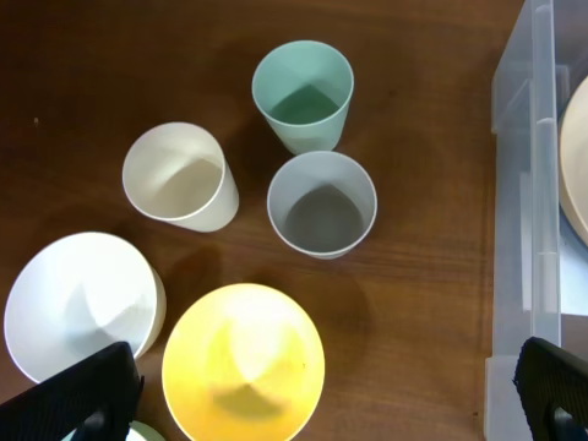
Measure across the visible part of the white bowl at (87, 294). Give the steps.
True size ~ 12.0 cm
Edge pixels: (4, 321), (161, 281)
Size in the image = sqrt((161 - 4)**2 + (321 - 281)**2) = 162 px
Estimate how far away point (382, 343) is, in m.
0.336
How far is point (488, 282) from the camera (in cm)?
34.6
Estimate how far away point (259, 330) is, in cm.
33.7
